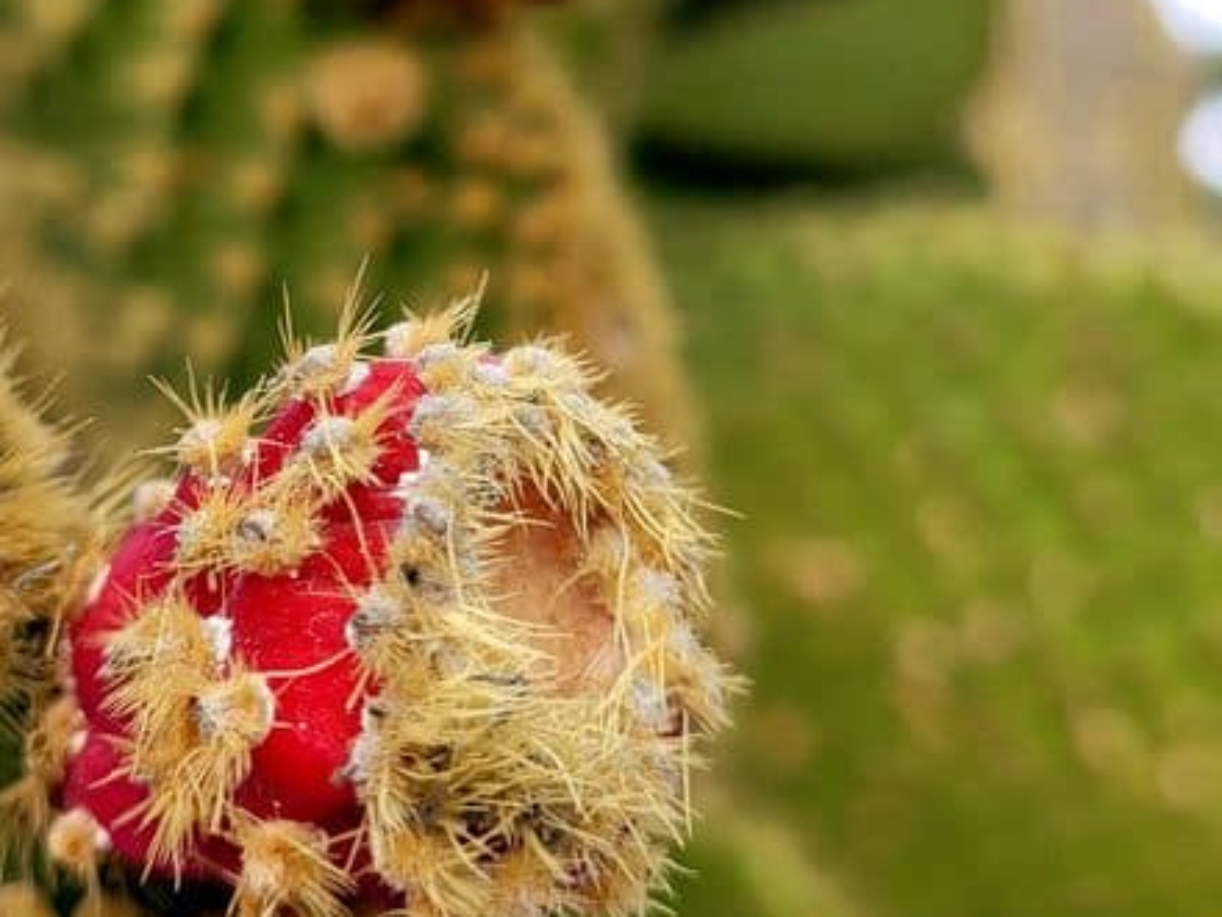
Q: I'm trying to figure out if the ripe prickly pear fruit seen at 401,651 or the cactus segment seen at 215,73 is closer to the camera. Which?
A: The ripe prickly pear fruit is in front.
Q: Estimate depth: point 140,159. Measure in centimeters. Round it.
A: That's 36 cm.
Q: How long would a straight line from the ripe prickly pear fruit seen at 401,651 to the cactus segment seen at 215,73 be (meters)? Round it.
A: Roughly 0.16 m in a straight line.
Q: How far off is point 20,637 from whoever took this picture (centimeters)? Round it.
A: Somewhere near 24 cm.
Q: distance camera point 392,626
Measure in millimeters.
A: 215 mm.
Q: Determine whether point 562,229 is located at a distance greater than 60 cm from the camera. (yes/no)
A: No.
